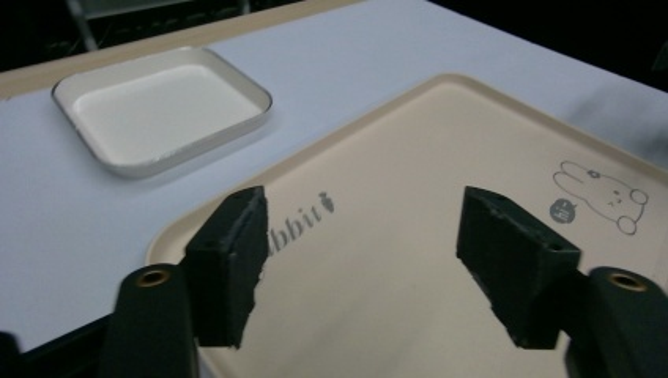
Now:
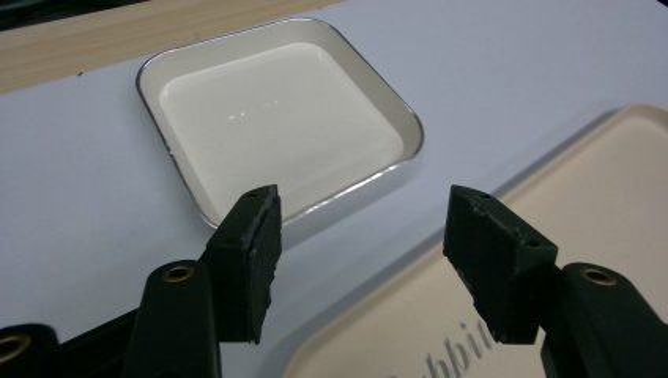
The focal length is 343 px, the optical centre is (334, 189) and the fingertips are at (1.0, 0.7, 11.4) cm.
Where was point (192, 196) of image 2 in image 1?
[95, 156]
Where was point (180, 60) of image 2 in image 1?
[89, 80]
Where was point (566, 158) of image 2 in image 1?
[387, 109]
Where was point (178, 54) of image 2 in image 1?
[87, 75]
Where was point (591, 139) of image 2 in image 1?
[407, 96]
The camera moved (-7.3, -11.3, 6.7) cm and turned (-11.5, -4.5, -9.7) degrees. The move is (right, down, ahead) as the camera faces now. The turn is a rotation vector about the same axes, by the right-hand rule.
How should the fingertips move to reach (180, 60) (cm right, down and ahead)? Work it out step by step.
In image 1: (89, 80)
Lens distortion: small
Corrected for the turn = (89, 80) rotated by (11.5, 4.5, 9.7) degrees = (134, -35)
Parallax in y = -35 - 60 = -95 px
Pixels from centre = -35 - 189 = -224 px
Depth = (focal length * move down - pixels from centre * move ahead) / parallax = (343 * (-11.3) - (-224) * 6.7) / (-95) = (-3875.9 - (-1500.8)) / (-95) = -2375.1 / (-95) = 25.0 cm
Right of the camera = (x - centre x) * depth / focal length = (180 - 334) * 25.0 / 343 = -11.2 cm
Down from the camera = (y - centre y) * depth / focal length = (60 - 189) * 25.0 / 343 = -9.4 cm
Offset = (right, down, depth) - fingertips = (-11.2, -9.4, 25.0) - (1.0, 0.7, 11.4) = (-12.2, -10.1, 13.6) cm
Would closing now pinch that exact spot? no
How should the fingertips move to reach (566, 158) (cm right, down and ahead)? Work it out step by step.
In image 1: (387, 109)
Lens distortion: small
Corrected for the turn = (387, 109) rotated by (11.5, 4.5, 9.7) degrees = (440, 44)
Parallax in x = 440 - 566 = -126 px
Pixels from centre = 440 - 334 = 106 px
Depth = (focal length * move right - pixels from centre * move ahead) / parallax = (343 * (-7.3) - 106 * 6.7) / (-126) = (-2503.9 - 710.2) / (-126) = -3214.1 / (-126) = 25.5 cm
Right of the camera ~ 17.4 cm
Down from the camera ~ -2.3 cm
Offset = (right, down, depth) - fingertips = (17.4, -2.3, 25.5) - (1.0, 0.7, 11.4) = (16.4, -3.0, 14.1) cm
Would closing now pinch that exact spot? no
